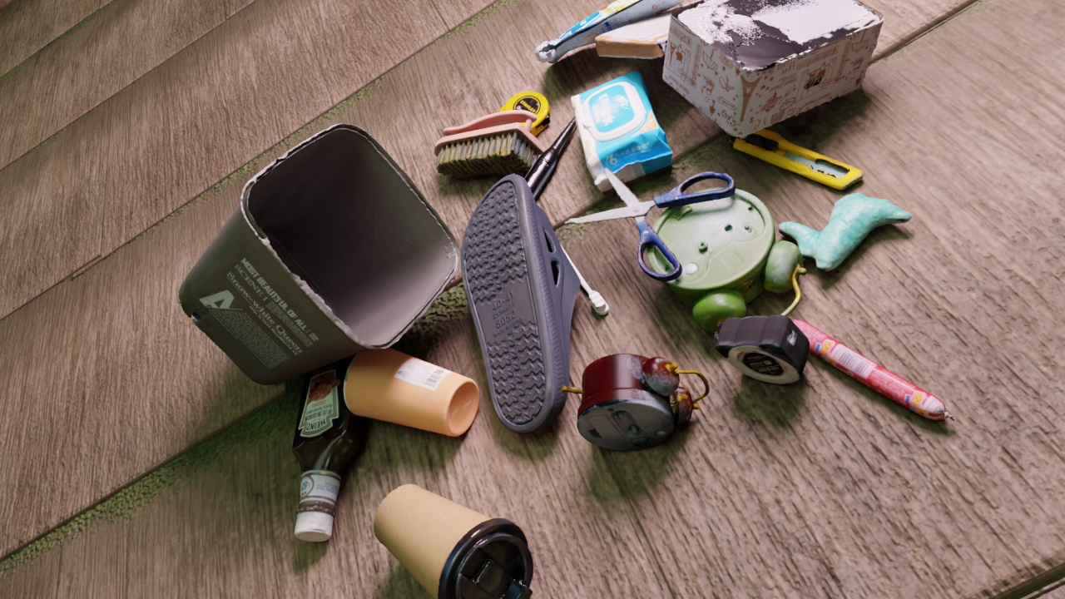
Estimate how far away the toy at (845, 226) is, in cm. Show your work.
Edge pixels: (803, 256), (908, 211)
True size across the line of sight ≈ 10.4 cm
Apparent size = sqrt((908 - 803)^2 + (256 - 211)^2) = 114 px
Focal length ≈ 760 px
Depth = focal length * true size / apparent size = 760 * 10.4 / 114 = 69.3 cm
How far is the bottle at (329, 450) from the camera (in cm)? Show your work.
Edge pixels: (346, 360), (306, 541)
True size across the line of sight ≈ 19.5 cm
Apparent size = sqrt((346 - 306)^2 + (541 - 360)^2) = 185 px
Depth = focal length * true size / apparent size = 760 * 19.5 / 185 = 80.1 cm
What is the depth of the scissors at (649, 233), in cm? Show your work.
Edge pixels: (720, 172), (650, 277)
True size across the line of sight ≈ 12.0 cm
Apparent size = sqrt((720 - 650)^2 + (277 - 172)^2) = 126 px
Depth = focal length * true size / apparent size = 760 * 12.0 / 126 = 72.4 cm
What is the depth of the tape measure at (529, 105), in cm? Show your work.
Edge pixels: (509, 98), (548, 125)
True size across the line of sight ≈ 6.0 cm
Apparent size = sqrt((548 - 509)^2 + (125 - 98)^2) = 47 px
Depth = focal length * true size / apparent size = 760 * 6.0 / 47 = 97.0 cm
